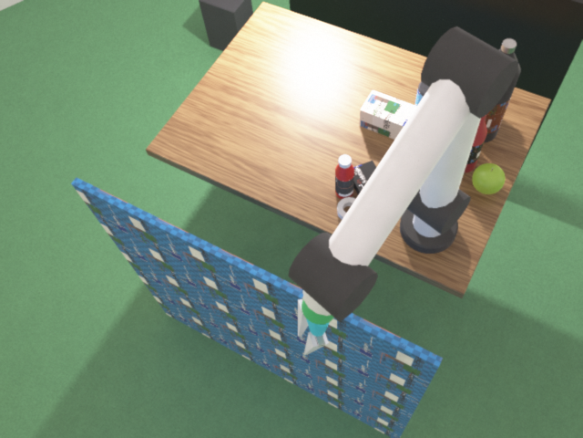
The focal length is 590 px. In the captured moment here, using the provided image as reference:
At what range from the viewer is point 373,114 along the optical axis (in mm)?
1554

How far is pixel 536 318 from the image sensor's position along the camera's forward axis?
2123 millimetres

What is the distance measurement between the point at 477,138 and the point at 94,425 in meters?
1.582

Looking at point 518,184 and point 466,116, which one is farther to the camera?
point 518,184

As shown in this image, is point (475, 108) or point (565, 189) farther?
point (565, 189)

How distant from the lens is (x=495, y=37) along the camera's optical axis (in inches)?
69.44

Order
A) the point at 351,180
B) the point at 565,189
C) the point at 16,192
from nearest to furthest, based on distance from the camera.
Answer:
the point at 351,180, the point at 565,189, the point at 16,192

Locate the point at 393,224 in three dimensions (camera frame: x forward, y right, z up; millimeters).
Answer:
(980, 170, -8)

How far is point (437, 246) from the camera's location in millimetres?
1394

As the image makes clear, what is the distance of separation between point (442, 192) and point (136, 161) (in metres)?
1.696

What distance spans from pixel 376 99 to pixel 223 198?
104.6 centimetres

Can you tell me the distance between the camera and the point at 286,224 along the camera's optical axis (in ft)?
7.809

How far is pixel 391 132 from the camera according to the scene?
1576 mm

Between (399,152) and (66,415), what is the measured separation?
1674 mm

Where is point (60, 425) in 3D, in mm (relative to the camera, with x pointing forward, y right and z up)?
(2056, -803, -717)

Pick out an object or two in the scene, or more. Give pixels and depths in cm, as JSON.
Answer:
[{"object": "box", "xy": [384, 114], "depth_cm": 155.1}]

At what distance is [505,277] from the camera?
220.6cm

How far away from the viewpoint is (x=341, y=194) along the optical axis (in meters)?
1.496
